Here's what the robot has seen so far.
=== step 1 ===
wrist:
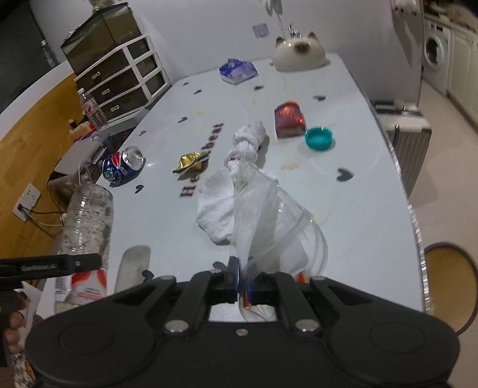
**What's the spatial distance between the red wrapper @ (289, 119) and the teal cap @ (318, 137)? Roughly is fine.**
7cm.

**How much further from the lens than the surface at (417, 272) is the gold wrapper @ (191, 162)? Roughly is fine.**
20cm.

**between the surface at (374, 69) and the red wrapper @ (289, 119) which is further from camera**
The surface at (374, 69).

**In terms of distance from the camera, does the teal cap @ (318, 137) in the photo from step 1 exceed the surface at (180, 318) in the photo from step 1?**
Yep.

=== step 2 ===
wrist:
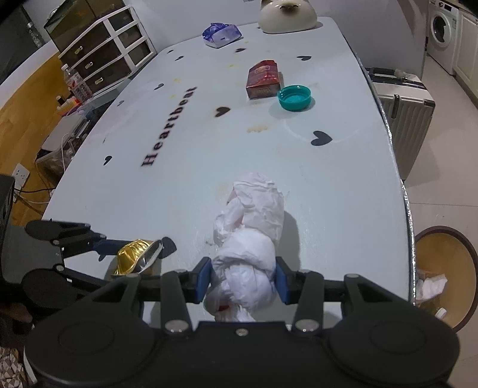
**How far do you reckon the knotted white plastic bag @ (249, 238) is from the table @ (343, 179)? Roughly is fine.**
15cm.

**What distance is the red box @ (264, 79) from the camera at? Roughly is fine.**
32cm.

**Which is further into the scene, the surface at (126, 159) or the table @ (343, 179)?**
The surface at (126, 159).

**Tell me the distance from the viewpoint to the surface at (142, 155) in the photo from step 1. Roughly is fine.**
49cm.

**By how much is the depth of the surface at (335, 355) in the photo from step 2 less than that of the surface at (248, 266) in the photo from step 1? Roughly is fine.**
7cm.

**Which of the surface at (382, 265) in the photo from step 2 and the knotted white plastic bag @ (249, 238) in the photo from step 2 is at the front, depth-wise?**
The knotted white plastic bag @ (249, 238) in the photo from step 2.

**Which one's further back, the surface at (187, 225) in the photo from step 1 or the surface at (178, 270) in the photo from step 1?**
The surface at (187, 225) in the photo from step 1.

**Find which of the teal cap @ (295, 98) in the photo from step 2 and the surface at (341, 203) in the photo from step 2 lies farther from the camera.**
The teal cap @ (295, 98) in the photo from step 2.

